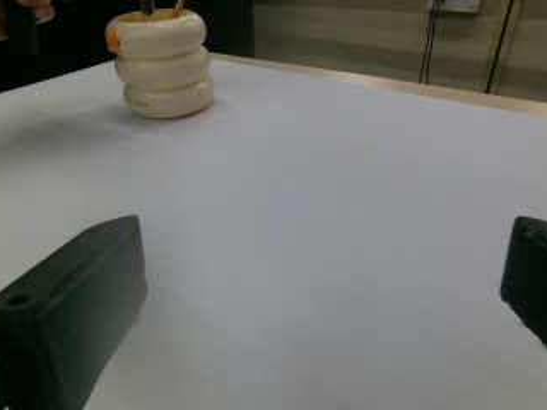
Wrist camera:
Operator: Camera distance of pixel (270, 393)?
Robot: 15.8 cm.
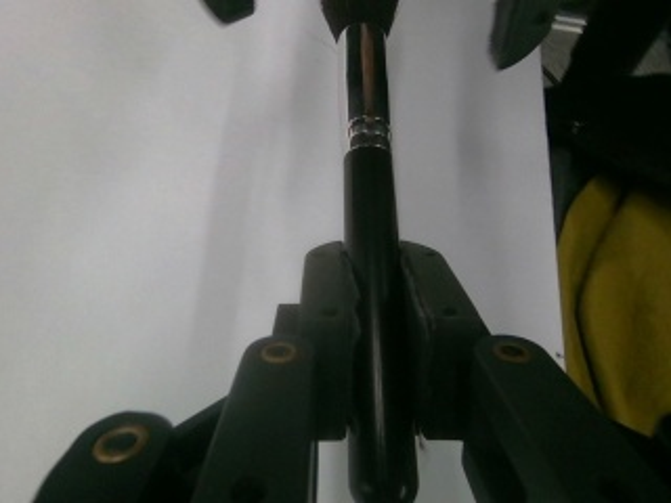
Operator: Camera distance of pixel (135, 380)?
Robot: 14.3 cm.
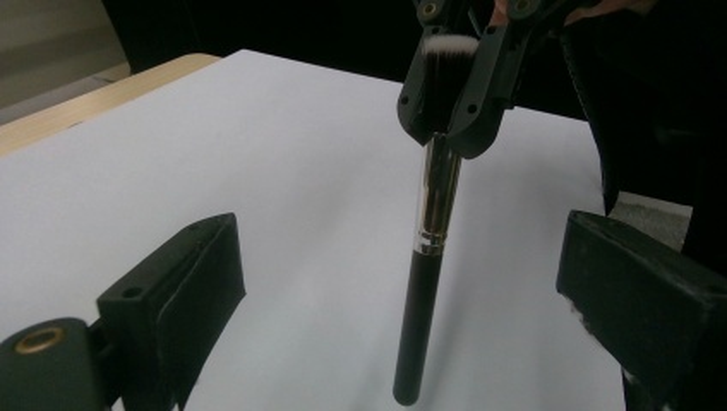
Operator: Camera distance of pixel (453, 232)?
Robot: 28.6 cm.
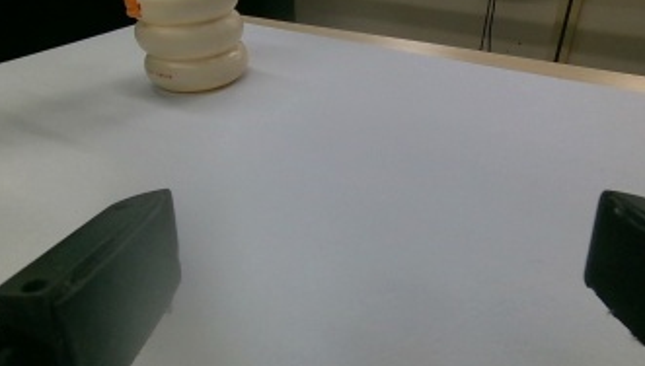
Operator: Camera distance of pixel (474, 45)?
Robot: 145.9 cm.
